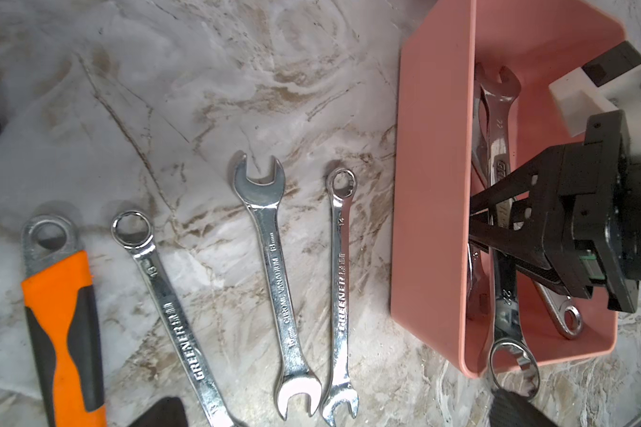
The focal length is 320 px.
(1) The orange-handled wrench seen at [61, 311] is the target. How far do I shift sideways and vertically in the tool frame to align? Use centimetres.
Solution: 14.1 left, 2.0 down
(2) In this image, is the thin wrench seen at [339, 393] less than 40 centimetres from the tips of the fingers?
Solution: Yep
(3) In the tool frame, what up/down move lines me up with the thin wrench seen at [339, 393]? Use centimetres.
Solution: 11.9 down
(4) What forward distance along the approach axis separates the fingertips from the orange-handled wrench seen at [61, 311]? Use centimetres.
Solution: 6.5
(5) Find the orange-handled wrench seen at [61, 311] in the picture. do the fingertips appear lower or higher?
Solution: Lower
